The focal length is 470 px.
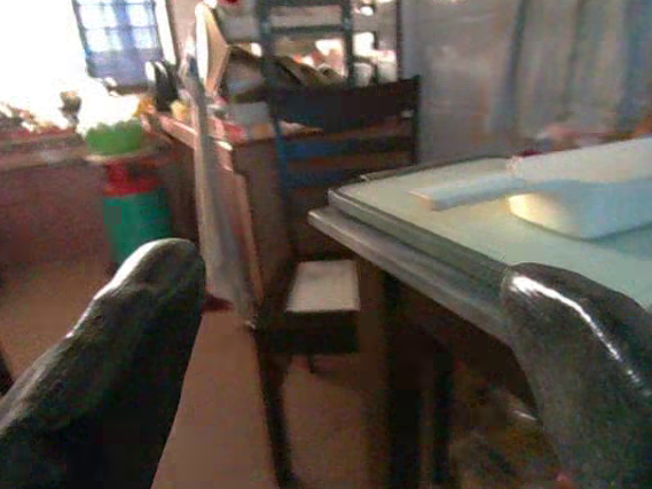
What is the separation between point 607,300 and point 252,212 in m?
1.20

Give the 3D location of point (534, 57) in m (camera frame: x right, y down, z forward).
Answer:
(0.432, -0.388, 0.961)

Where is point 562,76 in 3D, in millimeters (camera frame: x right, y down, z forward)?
(465, -333, 914)

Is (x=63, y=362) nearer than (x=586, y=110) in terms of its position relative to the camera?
Yes

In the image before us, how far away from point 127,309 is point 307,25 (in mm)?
1264

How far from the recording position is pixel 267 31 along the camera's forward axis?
45.14 inches

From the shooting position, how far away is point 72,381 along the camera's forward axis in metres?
0.06

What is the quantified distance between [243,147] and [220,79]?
0.17 metres

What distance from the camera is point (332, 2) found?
1211 mm

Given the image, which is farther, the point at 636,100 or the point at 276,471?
the point at 276,471

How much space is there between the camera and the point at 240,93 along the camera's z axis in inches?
46.19

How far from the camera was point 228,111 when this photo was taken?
1.18 meters

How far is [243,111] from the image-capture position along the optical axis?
118.1cm

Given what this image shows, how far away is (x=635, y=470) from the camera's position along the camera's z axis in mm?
62

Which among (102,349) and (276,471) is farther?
(276,471)

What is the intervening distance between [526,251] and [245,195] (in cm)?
94.4

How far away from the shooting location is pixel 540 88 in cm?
96.3

